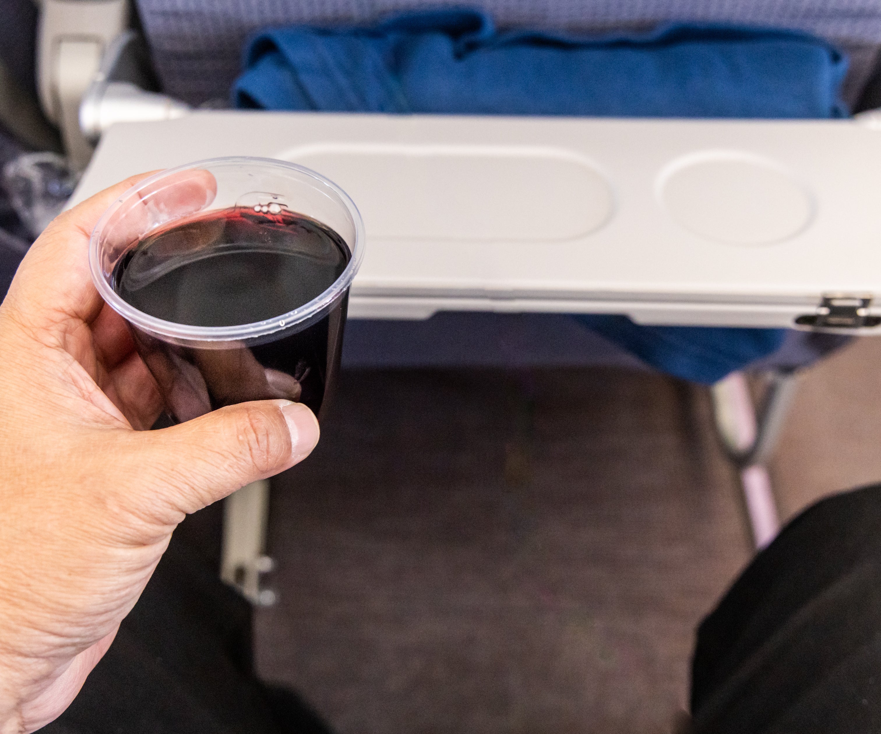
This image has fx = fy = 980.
### distance camera the rim of plastic cup seen at x=240, y=328
294 millimetres

### Estimate the distance between the camera and point x=66, y=495.
314 millimetres

### Point x=749, y=285 — depth?
413 millimetres

### How far is point x=845, y=514 beyond point x=280, y=270 as seen from the camera?
105 millimetres

